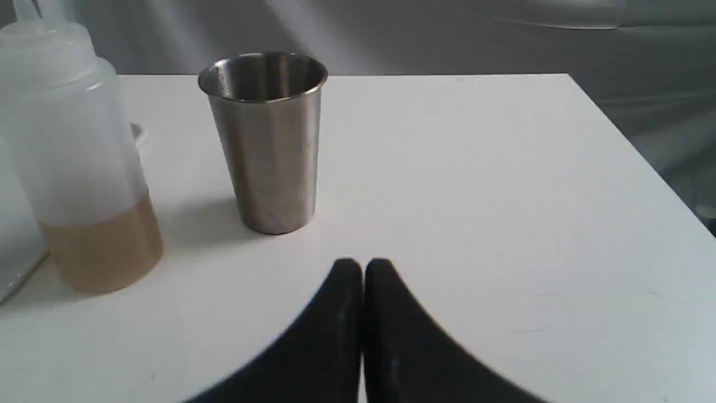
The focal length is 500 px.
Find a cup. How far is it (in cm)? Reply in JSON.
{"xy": [267, 145], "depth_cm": 34.6}
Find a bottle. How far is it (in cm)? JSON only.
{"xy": [79, 163], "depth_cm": 28.7}
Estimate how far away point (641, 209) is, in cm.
45.6
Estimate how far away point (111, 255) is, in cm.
33.0
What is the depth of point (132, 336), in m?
0.32
